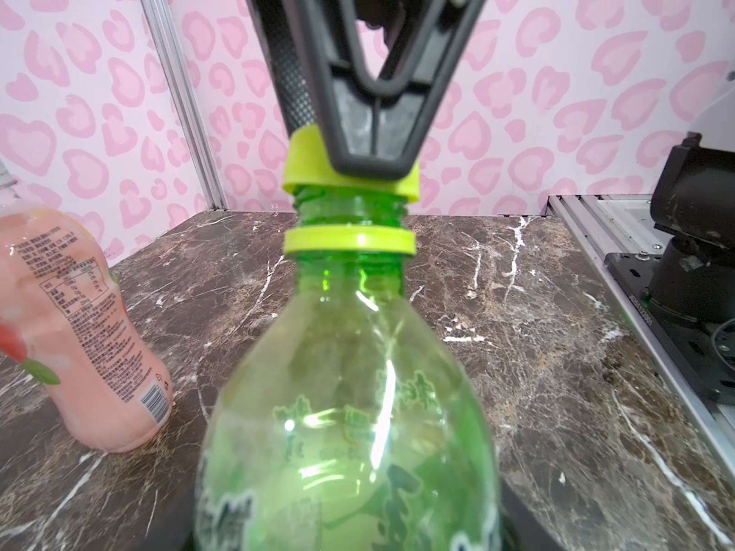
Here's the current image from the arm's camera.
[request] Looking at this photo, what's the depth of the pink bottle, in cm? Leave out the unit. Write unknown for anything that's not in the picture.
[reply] 16.7
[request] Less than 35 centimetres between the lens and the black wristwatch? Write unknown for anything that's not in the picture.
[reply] unknown
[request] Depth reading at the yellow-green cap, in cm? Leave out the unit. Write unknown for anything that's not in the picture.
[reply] 6.1
